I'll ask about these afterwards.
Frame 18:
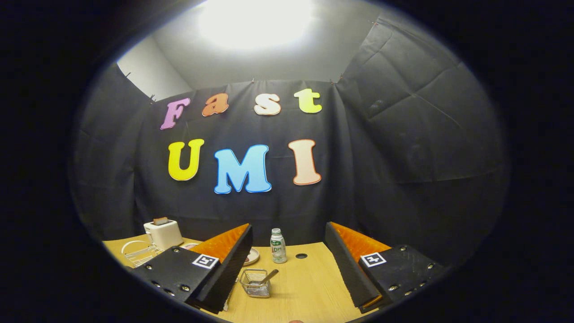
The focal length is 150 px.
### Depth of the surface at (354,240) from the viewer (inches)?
4.0 inches

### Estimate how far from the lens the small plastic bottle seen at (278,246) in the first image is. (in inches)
19.8 inches

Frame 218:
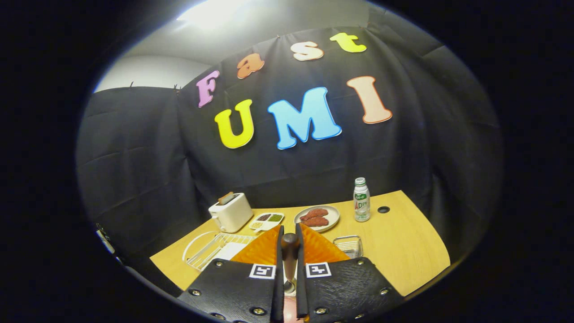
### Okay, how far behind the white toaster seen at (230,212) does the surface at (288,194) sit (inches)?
8.5 inches

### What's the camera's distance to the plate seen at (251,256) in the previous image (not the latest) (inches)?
22.1 inches

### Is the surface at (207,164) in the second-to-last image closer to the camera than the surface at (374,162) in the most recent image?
no

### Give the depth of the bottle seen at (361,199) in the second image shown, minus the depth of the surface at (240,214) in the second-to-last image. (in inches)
-11.9 inches

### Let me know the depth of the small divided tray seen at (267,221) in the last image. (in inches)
27.0 inches

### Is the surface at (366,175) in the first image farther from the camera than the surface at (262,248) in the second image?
yes

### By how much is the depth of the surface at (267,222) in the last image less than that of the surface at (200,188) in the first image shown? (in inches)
4.3 inches

